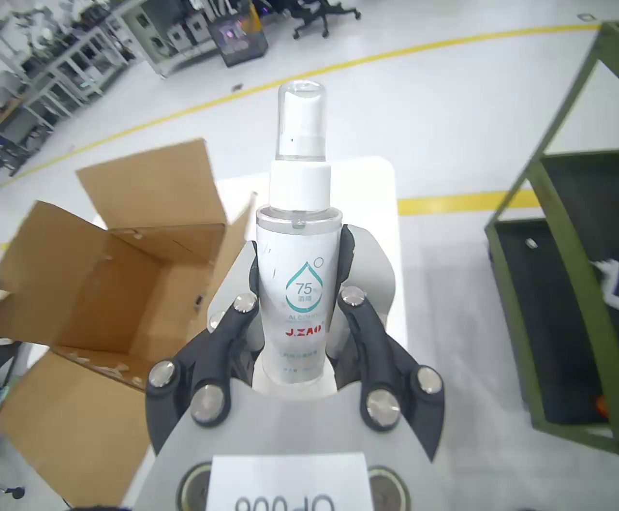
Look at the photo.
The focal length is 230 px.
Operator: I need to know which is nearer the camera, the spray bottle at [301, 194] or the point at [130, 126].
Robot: Pretty sure it's the spray bottle at [301, 194].
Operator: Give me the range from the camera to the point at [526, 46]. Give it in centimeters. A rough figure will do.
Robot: That's 135 centimeters.
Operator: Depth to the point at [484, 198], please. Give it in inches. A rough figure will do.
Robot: The camera is 40 inches from the point at [484, 198].
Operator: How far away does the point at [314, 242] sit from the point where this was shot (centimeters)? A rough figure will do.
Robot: Estimated at 10 centimeters.
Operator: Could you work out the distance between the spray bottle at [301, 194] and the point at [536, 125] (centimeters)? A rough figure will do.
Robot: 171 centimeters or so.
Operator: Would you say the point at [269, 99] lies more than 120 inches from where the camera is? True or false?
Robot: False.
